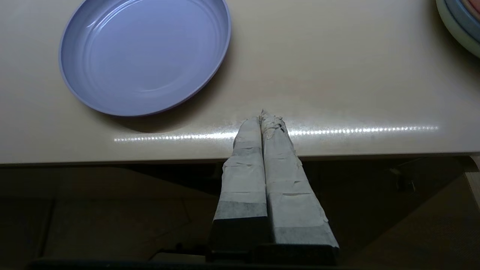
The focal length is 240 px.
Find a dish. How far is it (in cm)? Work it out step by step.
Location: (144, 56)
Opposite edges: (58, 58), (224, 58)
Size in the image = 224 − 58 = 166 px
Real size ≈ 18.4 cm
Distance = focal length × real size / size in the image = 240 × 18.4 / 166 = 26.6 cm
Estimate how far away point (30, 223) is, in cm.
119.1
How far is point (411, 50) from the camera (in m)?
0.261
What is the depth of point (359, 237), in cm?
56.6
